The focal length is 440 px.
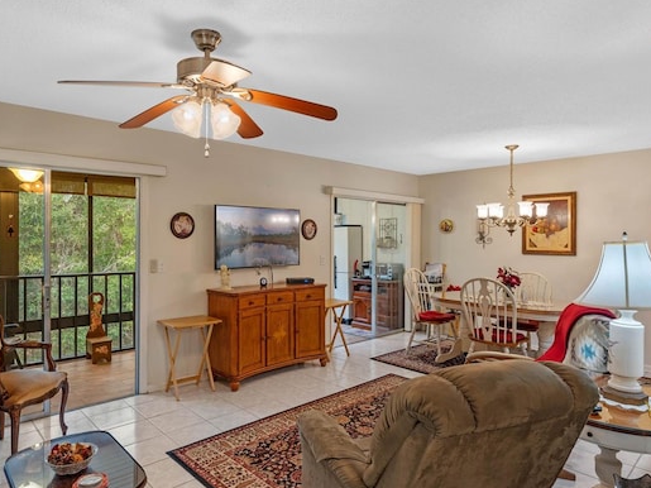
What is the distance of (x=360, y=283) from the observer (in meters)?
7.00

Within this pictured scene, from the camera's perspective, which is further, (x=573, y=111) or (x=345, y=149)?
(x=345, y=149)

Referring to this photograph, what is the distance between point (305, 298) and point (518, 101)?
2.73 meters

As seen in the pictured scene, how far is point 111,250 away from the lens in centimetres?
480

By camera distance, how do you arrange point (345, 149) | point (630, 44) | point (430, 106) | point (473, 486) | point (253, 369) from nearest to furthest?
point (473, 486) < point (630, 44) < point (430, 106) < point (253, 369) < point (345, 149)

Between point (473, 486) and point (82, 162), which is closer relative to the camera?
point (473, 486)

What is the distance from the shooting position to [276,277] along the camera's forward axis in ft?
16.5

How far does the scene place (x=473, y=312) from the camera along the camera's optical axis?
4580 millimetres

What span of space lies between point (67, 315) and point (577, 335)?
5.00 m

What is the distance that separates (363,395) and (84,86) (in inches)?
132

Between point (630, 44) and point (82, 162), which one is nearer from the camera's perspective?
point (630, 44)

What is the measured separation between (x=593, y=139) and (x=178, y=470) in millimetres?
4743

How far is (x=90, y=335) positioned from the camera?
5.02m

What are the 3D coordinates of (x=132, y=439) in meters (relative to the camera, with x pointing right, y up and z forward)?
(-1.39, -1.40, 3.07)

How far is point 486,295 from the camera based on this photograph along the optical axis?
14.6 ft

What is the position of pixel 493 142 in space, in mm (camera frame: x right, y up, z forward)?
(1753, 1066, 4655)

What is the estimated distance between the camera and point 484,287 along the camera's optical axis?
14.7 feet

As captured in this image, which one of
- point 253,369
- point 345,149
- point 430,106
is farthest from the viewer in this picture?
point 345,149

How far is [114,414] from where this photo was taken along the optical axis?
351 cm

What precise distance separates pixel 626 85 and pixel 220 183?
3465mm

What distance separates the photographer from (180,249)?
4.19 metres

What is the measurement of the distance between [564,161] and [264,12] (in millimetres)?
4836

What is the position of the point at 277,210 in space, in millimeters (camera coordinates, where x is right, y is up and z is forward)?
(-549, 380, 4918)
